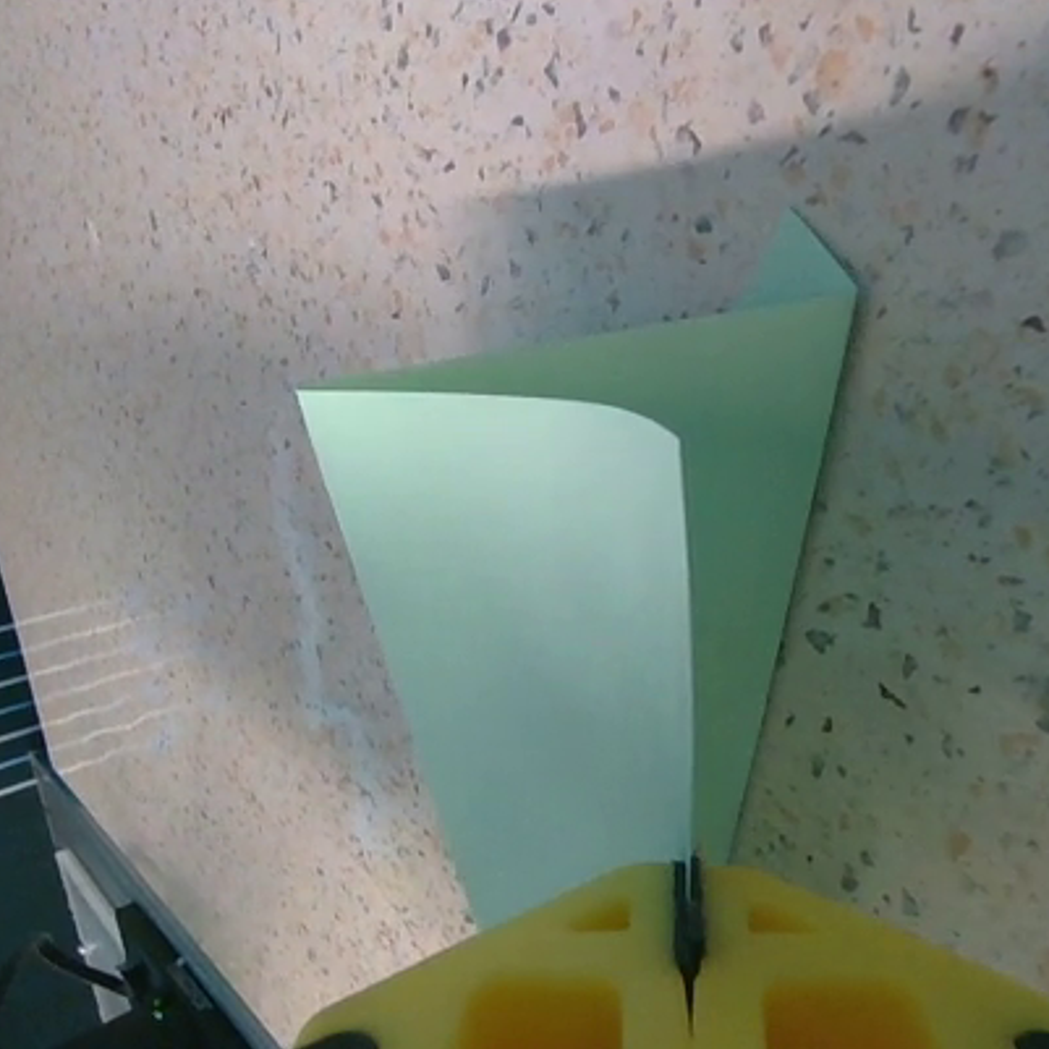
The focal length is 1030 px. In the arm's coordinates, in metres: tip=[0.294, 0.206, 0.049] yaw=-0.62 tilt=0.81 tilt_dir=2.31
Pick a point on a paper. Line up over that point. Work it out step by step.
Paper: pixel (660, 490)
Going straight down, the gripper lands at: (952, 755)
Offset right in the picture ~ -0.025 m
Offset up in the picture ~ 0.033 m
Picture right, in the arm's axes = (cos(yaw), sin(yaw)) = (cos(-0.62), sin(-0.62)) = (0.814, -0.581)
Picture up, in the arm's axes = (-sin(yaw), cos(yaw)) = (0.581, 0.814)
Move = offset right * picture right + offset up * picture up = -0.025 * (0.814, -0.581) + 0.033 * (0.581, 0.814) = (-0.001, 0.041) m
New position = tip + move = (0.294, 0.206) + (-0.001, 0.041) = (0.293, 0.247) m
Length of the move = sqrt((-0.001)**2 + 0.041**2) = 0.041 m
Already lined up (within 0.02 m)? 0.041 >= 0.02, so no
